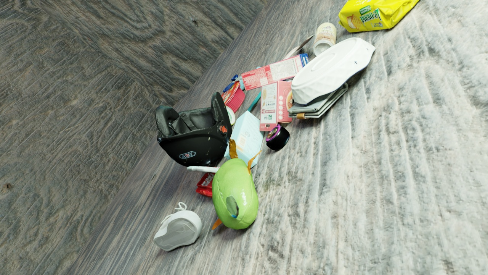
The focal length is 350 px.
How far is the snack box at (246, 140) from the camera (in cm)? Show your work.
Endpoints: (252, 114), (238, 158)
Physical size ~ 12.7 cm
Apparent size = sqrt((252 - 238)**2 + (158 - 114)**2) = 46 px
Depth = focal length * physical size / apparent size = 350 * 12.7 / 46 = 96.6 cm
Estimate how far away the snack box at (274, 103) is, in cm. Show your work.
Endpoints: (270, 83), (270, 130)
Physical size ~ 12.6 cm
Apparent size = 130 - 83 = 47 px
Depth = focal length * physical size / apparent size = 350 * 12.6 / 47 = 93.8 cm
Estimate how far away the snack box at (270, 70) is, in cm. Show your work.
Endpoints: (243, 83), (308, 61)
Physical size ~ 20.3 cm
Apparent size = sqrt((308 - 243)**2 + (83 - 61)**2) = 69 px
Depth = focal length * physical size / apparent size = 350 * 20.3 / 69 = 103.0 cm
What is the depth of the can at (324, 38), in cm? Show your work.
Endpoints: (323, 22), (318, 55)
Physical size ~ 9.2 cm
Apparent size = sqrt((323 - 318)**2 + (55 - 22)**2) = 33 px
Depth = focal length * physical size / apparent size = 350 * 9.2 / 33 = 97.6 cm
